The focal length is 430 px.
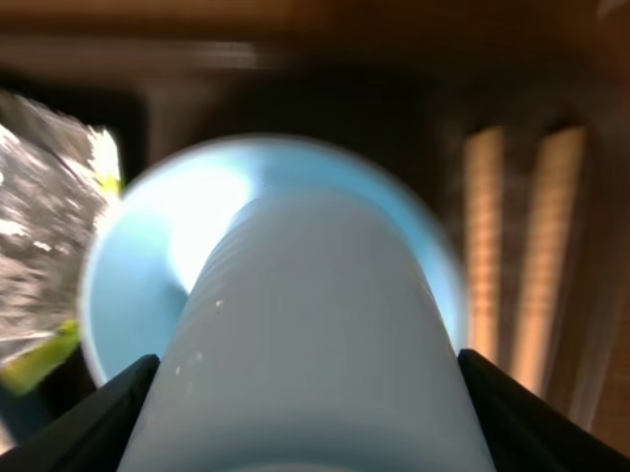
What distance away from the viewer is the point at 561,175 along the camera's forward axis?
16.8cm

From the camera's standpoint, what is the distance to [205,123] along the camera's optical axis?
16.6cm

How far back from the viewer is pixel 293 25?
0.158 meters

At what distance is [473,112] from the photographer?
0.164 m

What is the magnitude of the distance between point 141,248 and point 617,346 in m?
0.198

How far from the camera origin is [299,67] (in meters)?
0.161

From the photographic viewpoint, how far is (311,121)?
0.166m

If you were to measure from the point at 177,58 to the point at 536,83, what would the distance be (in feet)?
0.444

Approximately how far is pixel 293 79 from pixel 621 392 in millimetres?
196

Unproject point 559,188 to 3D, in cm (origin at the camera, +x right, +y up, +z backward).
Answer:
(9.5, 1.9, -17.0)

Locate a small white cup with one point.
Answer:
(313, 341)

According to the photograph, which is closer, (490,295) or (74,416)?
(74,416)

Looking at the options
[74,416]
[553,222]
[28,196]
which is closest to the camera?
[74,416]

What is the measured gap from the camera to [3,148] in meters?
0.146

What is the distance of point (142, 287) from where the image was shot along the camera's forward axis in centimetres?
13.7

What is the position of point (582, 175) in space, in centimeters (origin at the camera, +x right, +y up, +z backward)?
(10.3, 2.4, -16.9)

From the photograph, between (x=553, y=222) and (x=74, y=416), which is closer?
(x=74, y=416)

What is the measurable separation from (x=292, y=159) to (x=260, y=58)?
6.0 cm
